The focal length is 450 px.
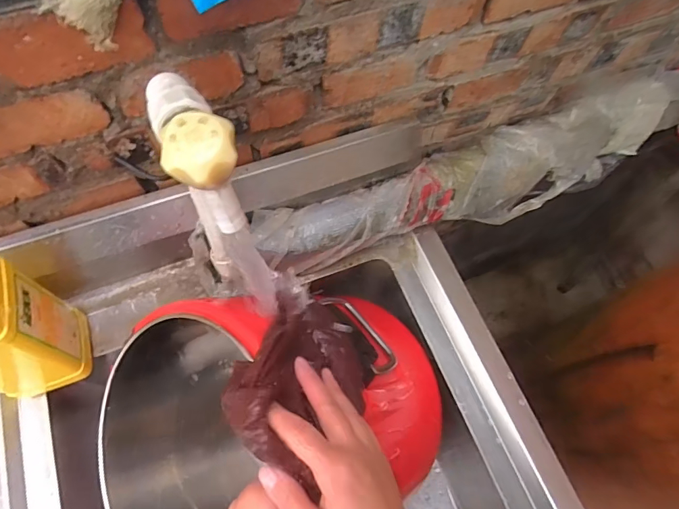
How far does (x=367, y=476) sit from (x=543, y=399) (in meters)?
0.663

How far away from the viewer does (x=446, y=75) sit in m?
0.533

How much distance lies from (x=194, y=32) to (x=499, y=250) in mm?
1164

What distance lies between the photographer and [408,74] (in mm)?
505

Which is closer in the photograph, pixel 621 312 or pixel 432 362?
pixel 432 362

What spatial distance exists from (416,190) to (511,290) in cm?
94.3

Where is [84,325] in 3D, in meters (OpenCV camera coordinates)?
(-0.313, 0.087, 0.541)

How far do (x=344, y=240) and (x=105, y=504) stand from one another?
1.283 feet

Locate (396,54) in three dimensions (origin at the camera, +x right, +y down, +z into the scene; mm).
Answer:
(59, -208, 466)

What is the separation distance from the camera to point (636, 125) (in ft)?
2.225

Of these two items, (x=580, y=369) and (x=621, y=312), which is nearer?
(x=621, y=312)

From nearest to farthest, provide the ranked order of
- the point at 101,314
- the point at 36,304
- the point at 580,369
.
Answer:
1. the point at 36,304
2. the point at 101,314
3. the point at 580,369

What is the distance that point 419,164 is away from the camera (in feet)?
1.982

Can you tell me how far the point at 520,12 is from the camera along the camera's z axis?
48.2 cm

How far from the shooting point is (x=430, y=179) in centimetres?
58.5

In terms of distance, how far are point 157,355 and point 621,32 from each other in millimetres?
726

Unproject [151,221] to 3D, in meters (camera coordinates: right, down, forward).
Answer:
(-0.214, -0.037, 0.503)

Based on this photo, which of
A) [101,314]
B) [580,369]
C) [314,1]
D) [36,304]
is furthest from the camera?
[580,369]

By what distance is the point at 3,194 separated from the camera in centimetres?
42.8

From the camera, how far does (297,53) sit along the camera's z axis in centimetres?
41.5

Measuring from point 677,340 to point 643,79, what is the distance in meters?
0.380

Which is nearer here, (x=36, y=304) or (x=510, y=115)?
(x=36, y=304)

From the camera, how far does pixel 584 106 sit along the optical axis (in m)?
0.627
